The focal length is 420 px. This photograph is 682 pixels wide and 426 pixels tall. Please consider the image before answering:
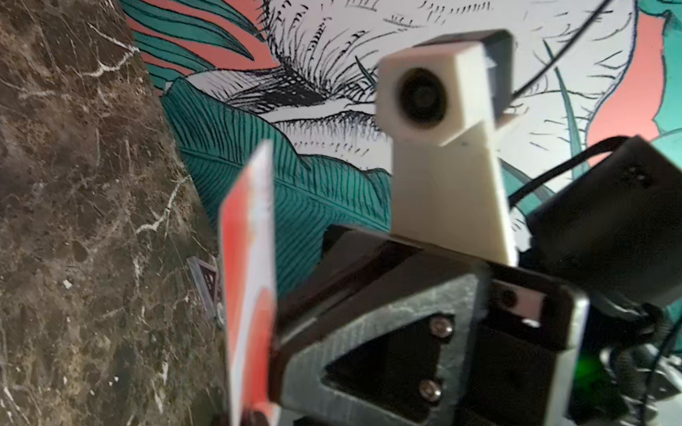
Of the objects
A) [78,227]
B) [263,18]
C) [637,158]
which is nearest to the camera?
[637,158]

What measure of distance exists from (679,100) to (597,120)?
3.50 inches

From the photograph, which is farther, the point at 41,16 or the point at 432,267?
the point at 41,16

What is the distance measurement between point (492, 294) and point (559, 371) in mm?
27

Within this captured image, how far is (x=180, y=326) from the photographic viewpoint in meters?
0.410

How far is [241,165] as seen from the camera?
64.2 centimetres

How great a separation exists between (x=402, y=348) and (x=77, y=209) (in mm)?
276

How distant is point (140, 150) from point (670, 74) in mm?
658

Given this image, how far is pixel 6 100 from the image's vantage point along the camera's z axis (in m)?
0.252

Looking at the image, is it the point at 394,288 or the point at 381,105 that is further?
the point at 381,105

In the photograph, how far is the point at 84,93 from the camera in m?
0.352

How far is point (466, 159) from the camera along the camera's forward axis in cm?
16.3

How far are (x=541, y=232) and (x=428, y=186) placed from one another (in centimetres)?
7.2

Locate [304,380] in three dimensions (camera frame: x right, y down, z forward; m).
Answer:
(-0.010, 0.039, 0.110)

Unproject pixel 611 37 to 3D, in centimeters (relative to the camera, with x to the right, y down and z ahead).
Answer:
(32.4, -20.8, 62.4)

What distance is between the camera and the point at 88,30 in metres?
0.391

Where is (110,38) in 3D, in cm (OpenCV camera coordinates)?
(-26.5, -19.0, 43.7)

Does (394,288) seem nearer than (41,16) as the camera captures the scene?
Yes

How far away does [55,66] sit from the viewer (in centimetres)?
31.9

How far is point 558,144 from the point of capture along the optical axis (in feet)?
2.165

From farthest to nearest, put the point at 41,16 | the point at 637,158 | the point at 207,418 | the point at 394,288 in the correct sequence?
the point at 207,418, the point at 41,16, the point at 637,158, the point at 394,288

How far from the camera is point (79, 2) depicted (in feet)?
1.283
